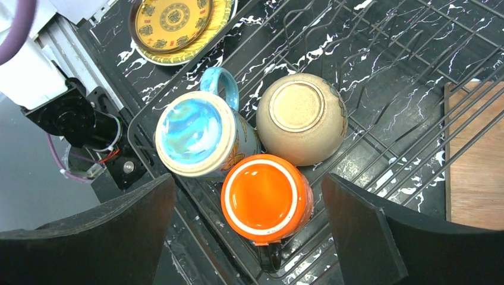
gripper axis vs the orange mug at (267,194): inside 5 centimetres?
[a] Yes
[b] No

b

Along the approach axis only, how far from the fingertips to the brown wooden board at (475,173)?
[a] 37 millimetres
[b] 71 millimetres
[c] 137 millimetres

b

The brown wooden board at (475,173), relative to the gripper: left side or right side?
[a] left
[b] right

b

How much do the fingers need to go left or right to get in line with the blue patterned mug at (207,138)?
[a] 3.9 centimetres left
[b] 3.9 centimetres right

a

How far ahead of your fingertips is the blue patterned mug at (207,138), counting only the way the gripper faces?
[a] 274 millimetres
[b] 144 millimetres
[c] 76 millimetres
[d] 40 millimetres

c

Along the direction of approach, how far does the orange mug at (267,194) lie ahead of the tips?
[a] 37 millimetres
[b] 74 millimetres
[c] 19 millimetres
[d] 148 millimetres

a

